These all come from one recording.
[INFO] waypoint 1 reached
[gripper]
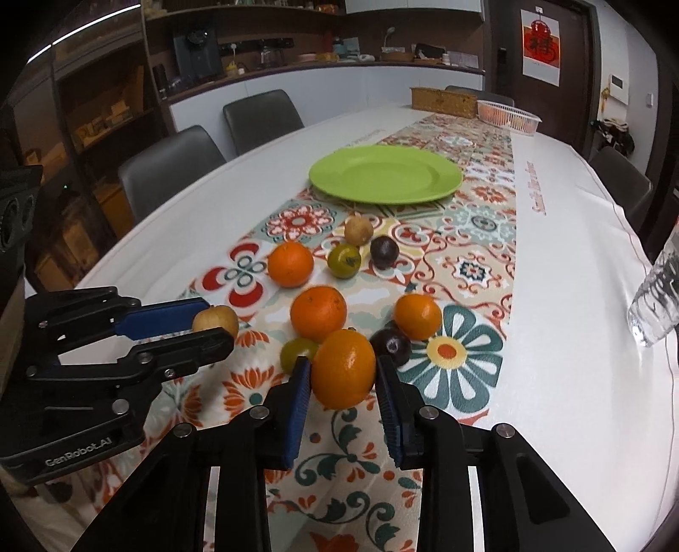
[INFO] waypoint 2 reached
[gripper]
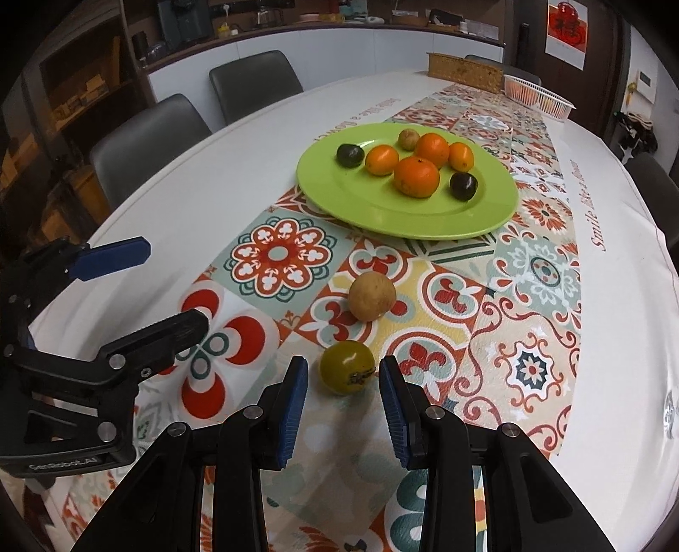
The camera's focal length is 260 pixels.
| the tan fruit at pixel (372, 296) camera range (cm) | 14.2 |
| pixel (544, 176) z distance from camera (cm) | 25.5 |
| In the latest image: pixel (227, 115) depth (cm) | 71.6 |
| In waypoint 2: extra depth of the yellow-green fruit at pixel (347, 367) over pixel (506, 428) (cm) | 5.8 |
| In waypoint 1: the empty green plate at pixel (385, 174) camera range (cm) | 36.0 |
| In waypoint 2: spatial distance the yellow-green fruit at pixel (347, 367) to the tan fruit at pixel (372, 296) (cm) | 4.2 |
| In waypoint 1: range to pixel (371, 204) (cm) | 31.2 |
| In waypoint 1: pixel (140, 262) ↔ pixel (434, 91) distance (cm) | 106.1 |
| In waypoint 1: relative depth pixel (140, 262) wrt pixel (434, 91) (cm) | -44.2 |
